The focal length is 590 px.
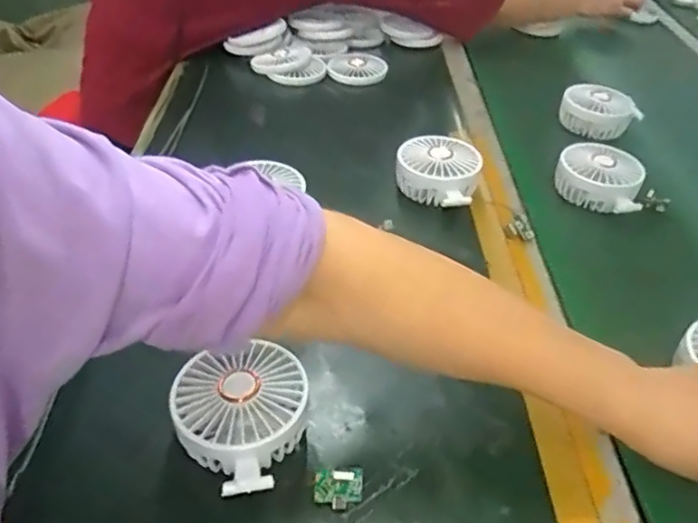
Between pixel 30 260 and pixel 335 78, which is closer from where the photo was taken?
pixel 30 260

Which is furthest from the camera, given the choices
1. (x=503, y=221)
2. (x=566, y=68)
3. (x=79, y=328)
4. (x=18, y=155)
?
(x=566, y=68)

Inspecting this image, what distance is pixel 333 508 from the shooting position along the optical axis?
365 millimetres

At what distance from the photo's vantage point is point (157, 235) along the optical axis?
0.853 feet

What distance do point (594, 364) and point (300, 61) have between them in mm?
622

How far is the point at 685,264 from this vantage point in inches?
27.38

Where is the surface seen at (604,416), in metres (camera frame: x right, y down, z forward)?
(0.155, 0.094, 0.358)

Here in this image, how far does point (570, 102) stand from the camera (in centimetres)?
73.4

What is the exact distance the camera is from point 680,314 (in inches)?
28.19

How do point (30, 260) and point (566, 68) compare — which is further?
point (566, 68)

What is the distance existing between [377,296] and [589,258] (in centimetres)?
54.0

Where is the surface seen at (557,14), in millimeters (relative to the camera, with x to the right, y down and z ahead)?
(347, -412, 981)

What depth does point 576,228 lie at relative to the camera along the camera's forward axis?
78.4cm

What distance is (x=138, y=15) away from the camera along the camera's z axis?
0.818 m

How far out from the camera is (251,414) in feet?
1.218

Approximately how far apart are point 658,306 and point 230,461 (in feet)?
1.946

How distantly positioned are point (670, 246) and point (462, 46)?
0.426 metres

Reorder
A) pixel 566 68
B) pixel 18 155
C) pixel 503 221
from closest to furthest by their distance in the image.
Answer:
pixel 18 155 < pixel 503 221 < pixel 566 68

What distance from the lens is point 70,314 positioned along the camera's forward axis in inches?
9.83

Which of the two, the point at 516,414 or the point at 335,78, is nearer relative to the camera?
the point at 516,414

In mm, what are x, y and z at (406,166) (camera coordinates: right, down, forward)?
(58, -96, 591)

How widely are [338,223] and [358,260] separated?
23 mm

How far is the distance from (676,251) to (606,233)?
0.088 m
